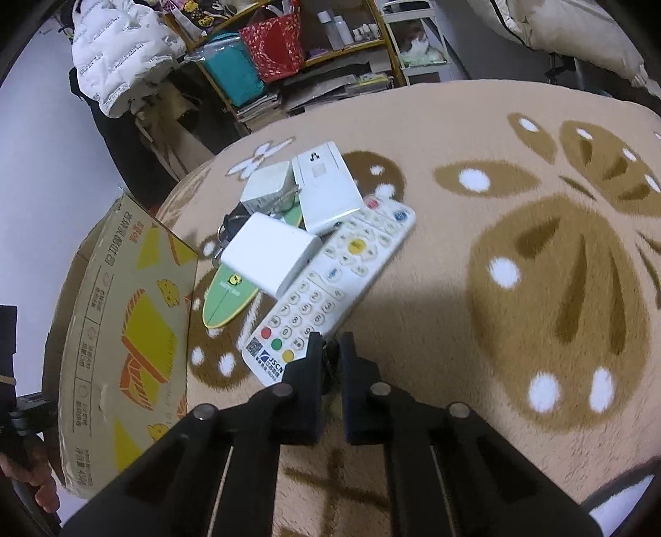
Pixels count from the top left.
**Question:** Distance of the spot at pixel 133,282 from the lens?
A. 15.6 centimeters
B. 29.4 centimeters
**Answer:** A.

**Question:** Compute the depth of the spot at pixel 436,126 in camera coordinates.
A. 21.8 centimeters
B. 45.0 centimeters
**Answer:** A.

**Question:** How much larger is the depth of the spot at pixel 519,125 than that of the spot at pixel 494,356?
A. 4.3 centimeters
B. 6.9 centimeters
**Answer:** B.

